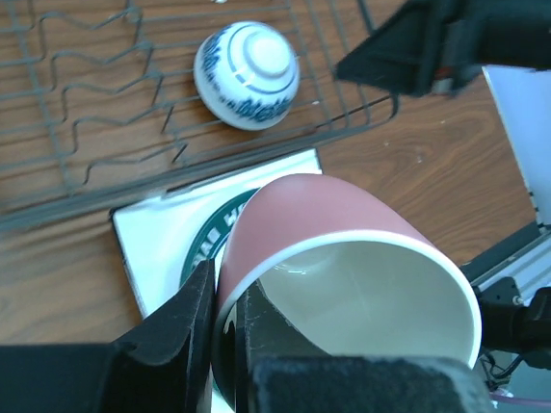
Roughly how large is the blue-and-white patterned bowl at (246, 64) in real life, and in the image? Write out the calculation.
True span ≈ 11.2 cm
Edges: (209, 36), (286, 113)
Span in the image = √((286 − 209)² + (113 − 36)²) = 109 px
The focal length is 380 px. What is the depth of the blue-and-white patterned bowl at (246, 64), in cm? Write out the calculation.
Distance from the camera = focal length × true span / span in the image = 380 × 11.2 / 109 = 39.0 cm
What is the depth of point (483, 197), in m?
0.593
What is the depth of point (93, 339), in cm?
34.2
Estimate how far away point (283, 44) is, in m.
0.378
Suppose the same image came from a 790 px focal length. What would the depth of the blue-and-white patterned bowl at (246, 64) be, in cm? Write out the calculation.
Distance from the camera = focal length × true span / span in the image = 790 × 11.2 / 109 = 81.2 cm
